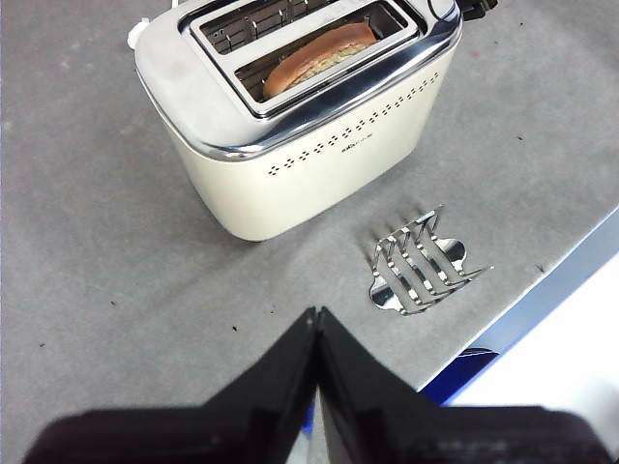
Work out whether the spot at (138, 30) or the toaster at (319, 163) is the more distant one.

The spot at (138, 30) is deeper.

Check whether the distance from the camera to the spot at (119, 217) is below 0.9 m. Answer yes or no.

Yes

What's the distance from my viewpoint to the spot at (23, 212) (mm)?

About 477 mm from the camera.

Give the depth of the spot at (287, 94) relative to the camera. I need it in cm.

The depth is 31 cm.

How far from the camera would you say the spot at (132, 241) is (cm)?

It's roughly 47 cm from the lens.

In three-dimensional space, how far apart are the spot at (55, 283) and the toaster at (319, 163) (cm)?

Looks like 30 cm.

